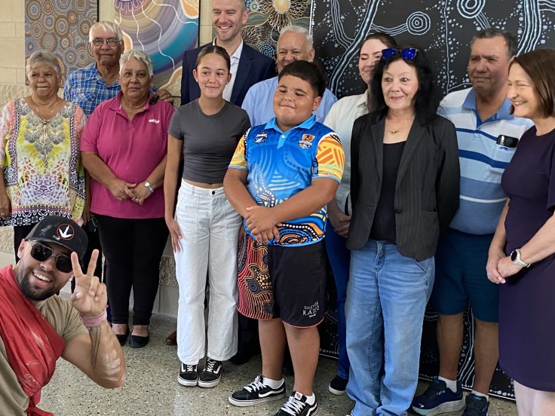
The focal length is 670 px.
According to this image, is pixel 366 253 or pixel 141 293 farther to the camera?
pixel 141 293

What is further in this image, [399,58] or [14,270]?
[399,58]

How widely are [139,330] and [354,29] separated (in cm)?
205

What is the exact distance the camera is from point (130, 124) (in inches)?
145

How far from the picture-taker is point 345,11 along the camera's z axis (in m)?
3.55

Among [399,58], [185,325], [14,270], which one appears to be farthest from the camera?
[185,325]

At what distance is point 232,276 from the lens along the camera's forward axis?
3329 mm

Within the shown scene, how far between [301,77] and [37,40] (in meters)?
2.44

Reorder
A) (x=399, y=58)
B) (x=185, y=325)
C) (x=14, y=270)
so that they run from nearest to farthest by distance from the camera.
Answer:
(x=14, y=270)
(x=399, y=58)
(x=185, y=325)

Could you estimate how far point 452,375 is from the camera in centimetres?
329

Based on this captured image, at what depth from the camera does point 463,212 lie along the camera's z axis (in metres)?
2.98

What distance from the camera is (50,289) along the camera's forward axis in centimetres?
198

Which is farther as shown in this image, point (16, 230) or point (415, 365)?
point (16, 230)

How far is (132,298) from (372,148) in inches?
88.1

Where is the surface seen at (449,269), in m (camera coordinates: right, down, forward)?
(0.78, 0.28, 3.10)

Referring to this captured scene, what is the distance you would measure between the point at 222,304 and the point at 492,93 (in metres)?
1.59

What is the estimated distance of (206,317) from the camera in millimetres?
4038

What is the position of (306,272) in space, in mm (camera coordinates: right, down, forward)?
(125, 280, 2930)

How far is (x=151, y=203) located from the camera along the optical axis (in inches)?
147

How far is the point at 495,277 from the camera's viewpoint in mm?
2688

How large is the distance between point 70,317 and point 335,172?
127 cm

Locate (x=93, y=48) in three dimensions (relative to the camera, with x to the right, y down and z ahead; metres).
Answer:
(-1.09, -0.94, 3.96)

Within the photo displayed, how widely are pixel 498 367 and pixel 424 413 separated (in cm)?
48
